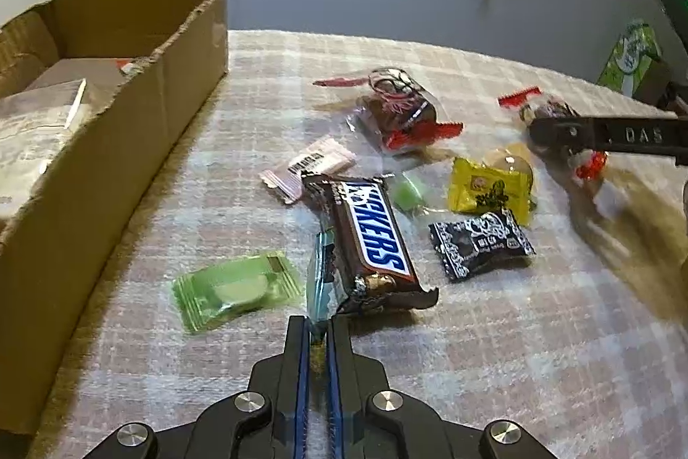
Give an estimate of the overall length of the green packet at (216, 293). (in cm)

4.8 centimetres.

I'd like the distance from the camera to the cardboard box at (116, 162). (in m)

0.131 metres.

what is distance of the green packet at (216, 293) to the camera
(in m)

0.135 metres.

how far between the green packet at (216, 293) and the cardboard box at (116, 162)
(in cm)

6.4 centimetres.

